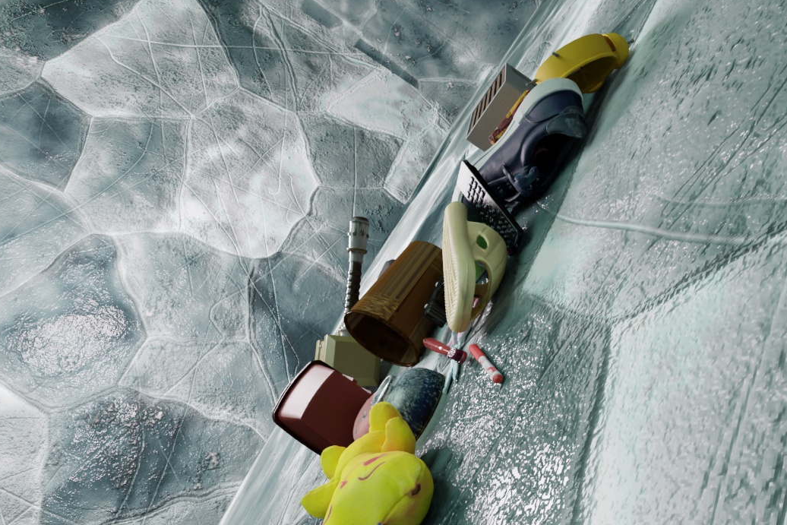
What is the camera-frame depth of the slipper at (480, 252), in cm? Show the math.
Edge pixels: (456, 201), (463, 332)
Actual span across the view ≈ 17.1 cm
Span in pixels = √((463 − 456)² + (332 − 201)²) = 131 px
Focal length ≈ 700 px
Distance from the camera = focal length × actual span / span in pixels = 700 × 17.1 / 131 = 91.4 cm
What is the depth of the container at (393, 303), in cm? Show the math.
Edge pixels: (441, 248), (357, 342)
Actual span across the view ≈ 20.0 cm
Span in pixels = √((441 − 357)² + (342 − 248)²) = 126 px
Distance from the camera = focal length × actual span / span in pixels = 700 × 20.0 / 126 = 111.1 cm
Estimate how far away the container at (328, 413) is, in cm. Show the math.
Edge pixels: (281, 394), (354, 440)
Actual span across the view ≈ 13.3 cm
Span in pixels = √((354 − 281)² + (440 − 394)²) = 86 px
Distance from the camera = focal length × actual span / span in pixels = 700 × 13.3 / 86 = 108.3 cm
